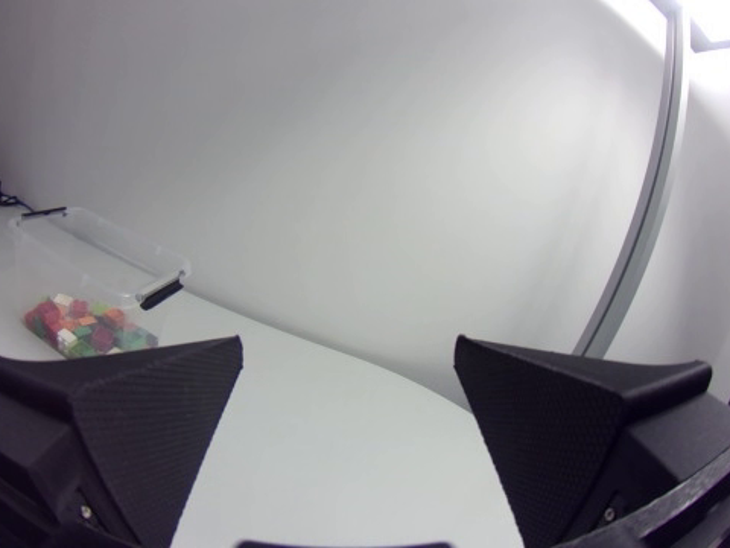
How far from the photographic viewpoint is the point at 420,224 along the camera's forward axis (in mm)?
752

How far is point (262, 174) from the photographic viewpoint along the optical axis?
70.6 centimetres

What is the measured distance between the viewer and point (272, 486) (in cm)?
37.7

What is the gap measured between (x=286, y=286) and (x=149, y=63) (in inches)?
26.16

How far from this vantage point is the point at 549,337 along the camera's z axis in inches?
33.46

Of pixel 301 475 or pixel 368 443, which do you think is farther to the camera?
pixel 368 443

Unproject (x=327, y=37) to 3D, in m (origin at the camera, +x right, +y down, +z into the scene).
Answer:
(-0.078, -0.516, 0.627)

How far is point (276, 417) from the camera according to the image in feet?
1.669

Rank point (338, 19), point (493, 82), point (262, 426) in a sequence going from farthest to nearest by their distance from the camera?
point (493, 82), point (338, 19), point (262, 426)

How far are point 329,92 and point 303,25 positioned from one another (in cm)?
18.0

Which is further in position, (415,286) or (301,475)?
(415,286)

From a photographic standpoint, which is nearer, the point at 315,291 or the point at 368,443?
the point at 368,443

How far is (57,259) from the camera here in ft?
0.995

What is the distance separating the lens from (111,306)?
329 millimetres

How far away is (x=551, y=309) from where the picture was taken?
2.716 ft

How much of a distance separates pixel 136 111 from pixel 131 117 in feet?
0.064

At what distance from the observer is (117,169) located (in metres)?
0.678

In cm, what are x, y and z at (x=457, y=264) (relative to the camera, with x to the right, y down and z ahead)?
(21.3, -2.2, 78.2)

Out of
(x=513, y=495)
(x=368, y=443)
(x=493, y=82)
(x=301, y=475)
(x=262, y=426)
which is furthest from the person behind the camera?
(x=493, y=82)

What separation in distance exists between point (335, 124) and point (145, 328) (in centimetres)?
54.0

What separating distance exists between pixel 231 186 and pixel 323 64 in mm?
337

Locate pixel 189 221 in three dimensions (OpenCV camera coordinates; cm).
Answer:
(-40.8, -11.9, 72.5)

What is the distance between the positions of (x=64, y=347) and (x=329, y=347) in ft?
1.934
